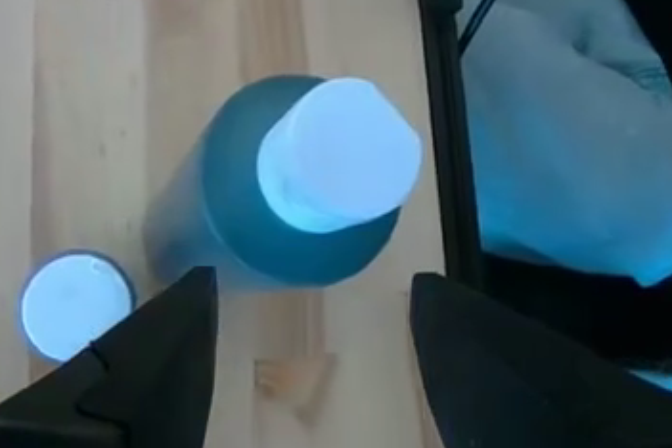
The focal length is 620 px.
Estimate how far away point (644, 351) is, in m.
0.642
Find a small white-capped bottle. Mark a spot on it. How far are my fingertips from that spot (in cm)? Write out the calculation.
Where the fingertips would meet: pixel (317, 296), depth ≈ 11.0 cm
Small white-capped bottle: pixel (77, 307), depth ≈ 15.6 cm
Ahead = object depth - fingertip depth = 15.6 - 11.0 = 4.6 cm
Right of the fingertips ≈ -5.6 cm
Down from the fingertips ≈ 1.1 cm
Straight-line distance = √(ahead² + right² + down²) = √(4.6² + (-5.6)² + 1.1²) = 7.3 cm
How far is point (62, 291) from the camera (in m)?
0.156
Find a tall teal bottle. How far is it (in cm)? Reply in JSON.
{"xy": [284, 192], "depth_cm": 12.0}
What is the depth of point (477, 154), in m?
0.418
